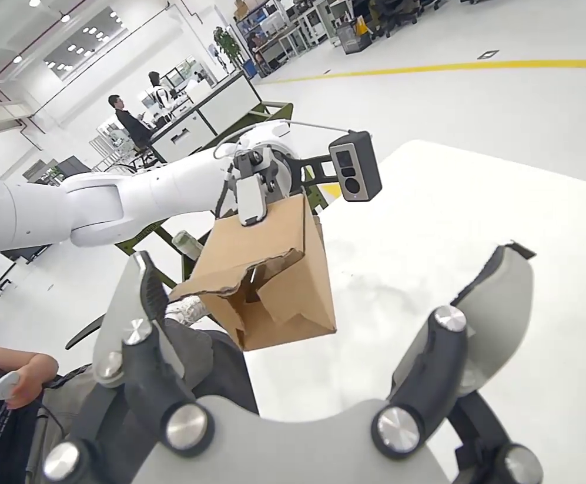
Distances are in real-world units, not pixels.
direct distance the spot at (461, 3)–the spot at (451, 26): 0.7 m.
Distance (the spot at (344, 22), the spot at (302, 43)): 1.4 m.
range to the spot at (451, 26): 2.6 m.
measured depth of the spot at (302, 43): 4.6 m.
